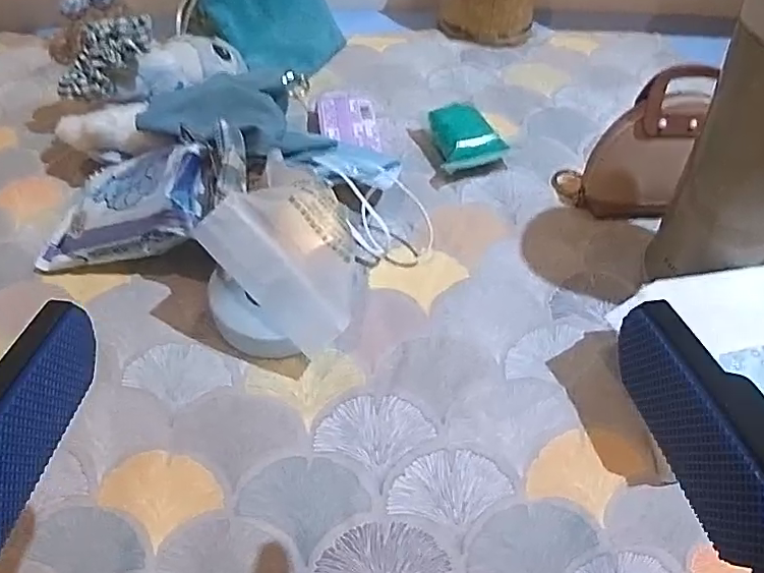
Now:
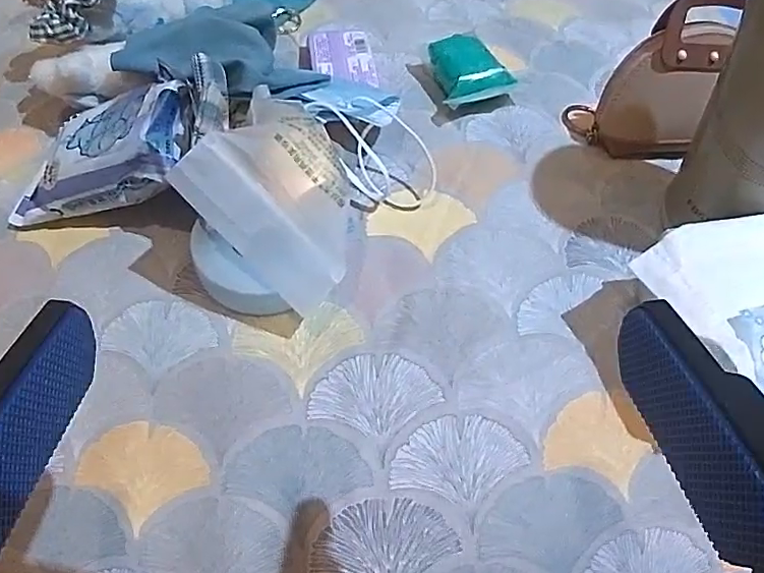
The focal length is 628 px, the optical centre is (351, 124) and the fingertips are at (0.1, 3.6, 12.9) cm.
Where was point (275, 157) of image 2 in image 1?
[289, 217]
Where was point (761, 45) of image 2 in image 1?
[731, 117]
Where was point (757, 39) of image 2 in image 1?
[728, 111]
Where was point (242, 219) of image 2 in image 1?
[258, 270]
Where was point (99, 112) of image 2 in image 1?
[124, 169]
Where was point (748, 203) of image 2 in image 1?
[718, 260]
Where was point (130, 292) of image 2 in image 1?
[151, 335]
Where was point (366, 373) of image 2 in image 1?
[367, 411]
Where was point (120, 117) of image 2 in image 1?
[145, 175]
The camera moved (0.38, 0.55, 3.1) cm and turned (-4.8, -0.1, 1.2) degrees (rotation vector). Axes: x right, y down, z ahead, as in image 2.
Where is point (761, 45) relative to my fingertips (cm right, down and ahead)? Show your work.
In image 1: (731, 117)
Lens distortion: too large to triangulate
Depth by eye ~ 22.7 cm
Right of the camera ~ 17.7 cm
Down from the camera ~ -3.4 cm
From the fingertips = (right, down, depth) - fingertips = (17.7, -3.4, 22.7) - (0.1, 3.6, 12.9) = (17.6, -7.0, 9.8) cm
Between the fingers? no
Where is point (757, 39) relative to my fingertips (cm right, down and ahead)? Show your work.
In image 1: (728, 111)
Lens distortion: too large to triangulate
Depth by eye ~ 22.9 cm
Right of the camera ~ 17.6 cm
Down from the camera ~ -3.7 cm
From the fingertips = (right, down, depth) - fingertips = (17.6, -3.7, 22.9) - (0.1, 3.6, 12.9) = (17.5, -7.3, 10.0) cm
Between the fingers? no
